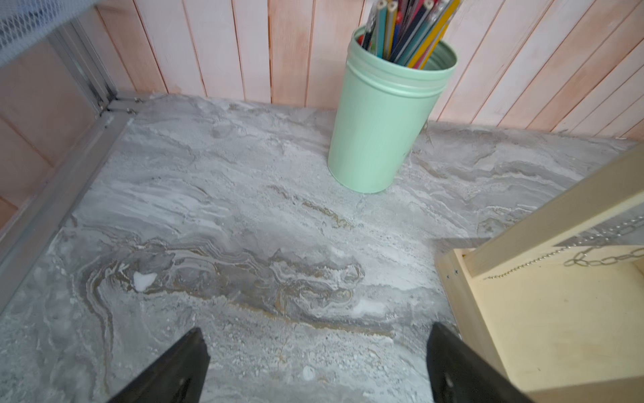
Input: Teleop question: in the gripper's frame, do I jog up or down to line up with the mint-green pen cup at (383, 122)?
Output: up
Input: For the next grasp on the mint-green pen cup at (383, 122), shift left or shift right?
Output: right
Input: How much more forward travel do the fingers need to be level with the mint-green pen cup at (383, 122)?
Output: 17.8 cm
